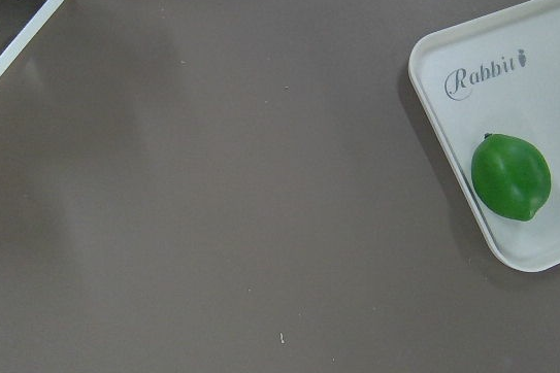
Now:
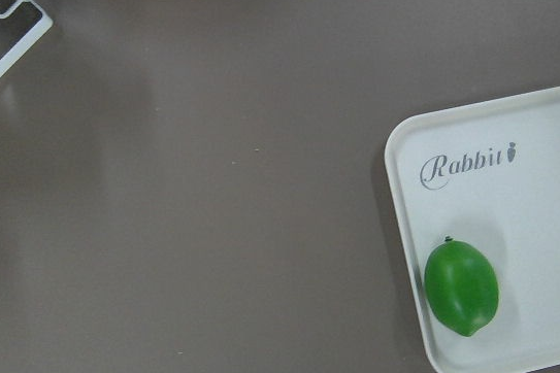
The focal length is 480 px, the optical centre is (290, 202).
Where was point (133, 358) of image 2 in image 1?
[200, 306]
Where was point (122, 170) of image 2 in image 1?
[158, 123]
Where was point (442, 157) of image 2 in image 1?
[461, 70]
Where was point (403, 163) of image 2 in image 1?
[427, 79]
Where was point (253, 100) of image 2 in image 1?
[274, 42]
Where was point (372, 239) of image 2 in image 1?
[414, 154]
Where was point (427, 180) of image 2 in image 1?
[452, 93]
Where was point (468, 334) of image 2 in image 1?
[528, 218]
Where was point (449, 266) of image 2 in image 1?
[497, 154]
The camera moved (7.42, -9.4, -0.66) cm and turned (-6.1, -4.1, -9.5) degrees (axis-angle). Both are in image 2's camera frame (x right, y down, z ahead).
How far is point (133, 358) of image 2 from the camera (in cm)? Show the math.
Same point in image 1: (200, 306)
Lens distortion: small
Without the rotation = (200, 306) rotated by (6.1, 4.1, 9.5) degrees = (225, 240)
Shift in y = 240 - 358 = -118 px
Pixels from centre = 240 - 202 = 38 px
Depth = (focal length * move down - pixels from centre * move ahead) / shift = (480 * (-9.4) - 38 * (-0.66)) / (-118) = (-4512 - (-25.08)) / (-118) = -4486.92 / (-118) = 38.0 cm
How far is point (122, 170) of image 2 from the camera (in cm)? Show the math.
Same point in image 1: (158, 123)
Lens distortion: small
Without the rotation = (158, 123) rotated by (6.1, 4.1, 9.5) degrees = (210, 53)
Shift in y = 53 - 170 = -117 px
Pixels from centre = 53 - 202 = -149 px
Depth = (focal length * move down - pixels from centre * move ahead) / shift = (480 * (-9.4) - (-149) * (-0.66)) / (-117) = (-4512 - 98.34) / (-117) = -4610.34 / (-117) = 39.4 cm
